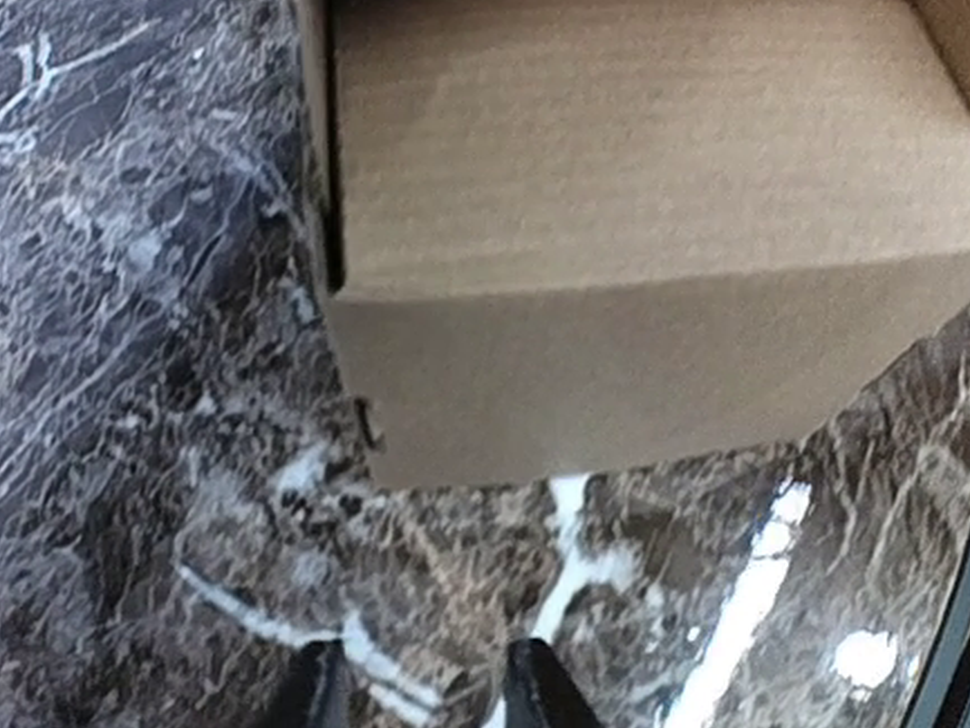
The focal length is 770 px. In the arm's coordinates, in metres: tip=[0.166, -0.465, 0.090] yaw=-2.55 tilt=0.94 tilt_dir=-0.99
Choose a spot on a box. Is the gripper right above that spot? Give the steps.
Box: pixel (655, 95)
Where the gripper would land: (431, 670)
Error right in the image ≈ 0.033 m
Error up in the image ≈ 0.072 m
Image right, in the arm's axes = (cos(yaw), sin(yaw)) = (cos(-2.55), sin(-2.55)) = (-0.830, -0.558)
Image up, in the arm's axes = (-sin(yaw), cos(yaw)) = (0.558, -0.830)
Move = error right × image right + error up × image up = 0.033 × (-0.830, -0.558) + 0.072 × (0.558, -0.830) = (0.013, -0.078) m
Target = tip + move = (0.166, -0.465) + (0.013, -0.078) = (0.179, -0.543) m
Length of the move = √(0.013² + (-0.078)²) = 0.079 m
Lined up (within 0.02 m)? 0.079 ≥ 0.02, so no
